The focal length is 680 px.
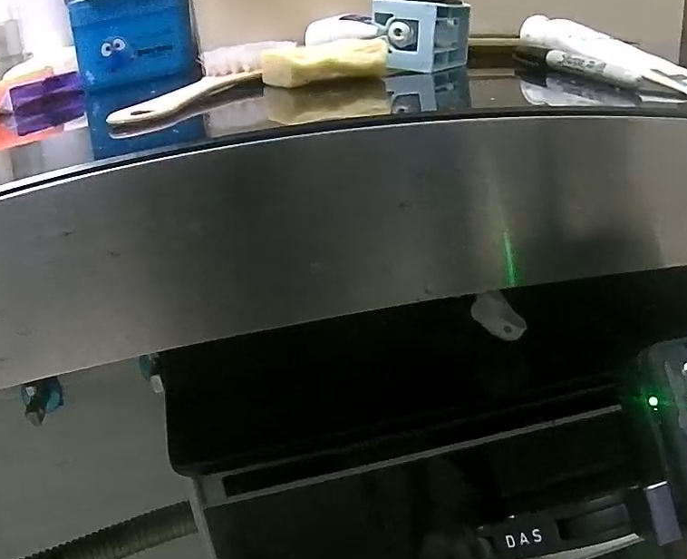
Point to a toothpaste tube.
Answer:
(616, 62)

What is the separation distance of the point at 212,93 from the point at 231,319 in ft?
0.476

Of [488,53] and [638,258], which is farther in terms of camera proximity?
[488,53]

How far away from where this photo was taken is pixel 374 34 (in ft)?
1.192

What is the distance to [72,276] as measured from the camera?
220mm

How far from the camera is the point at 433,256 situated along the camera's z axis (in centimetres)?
25.3

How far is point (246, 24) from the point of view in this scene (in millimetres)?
413

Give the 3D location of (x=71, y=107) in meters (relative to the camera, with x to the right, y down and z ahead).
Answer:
(-0.170, -0.117, 0.398)

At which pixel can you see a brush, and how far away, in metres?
(180,99), 0.304 metres

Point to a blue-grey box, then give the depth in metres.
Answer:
[421,34], 0.348 metres

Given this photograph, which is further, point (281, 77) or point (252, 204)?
point (281, 77)

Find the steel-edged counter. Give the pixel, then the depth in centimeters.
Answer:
(263, 252), 23.6 centimeters

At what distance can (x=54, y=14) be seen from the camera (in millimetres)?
588

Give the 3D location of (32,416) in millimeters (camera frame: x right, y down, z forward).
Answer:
(-373, 148, 735)

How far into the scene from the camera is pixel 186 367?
16.90 inches

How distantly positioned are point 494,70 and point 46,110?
0.944 ft

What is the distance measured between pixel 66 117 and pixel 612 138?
0.284 metres

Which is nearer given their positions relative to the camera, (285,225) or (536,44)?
(285,225)

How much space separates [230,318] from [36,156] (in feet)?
0.344

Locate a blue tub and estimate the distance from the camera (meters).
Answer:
(131, 39), 0.481 meters

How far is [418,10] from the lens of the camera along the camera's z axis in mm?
344

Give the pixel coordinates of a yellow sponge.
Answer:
(322, 62)

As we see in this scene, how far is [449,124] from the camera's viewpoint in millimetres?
236
